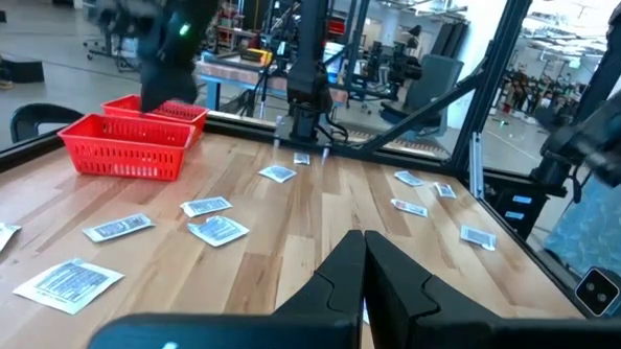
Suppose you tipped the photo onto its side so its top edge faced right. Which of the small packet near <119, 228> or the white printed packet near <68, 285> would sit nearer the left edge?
the white printed packet
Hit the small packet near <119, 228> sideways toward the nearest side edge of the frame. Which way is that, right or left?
left
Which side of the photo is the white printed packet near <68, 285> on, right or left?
left
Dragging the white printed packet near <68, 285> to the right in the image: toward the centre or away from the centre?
toward the centre
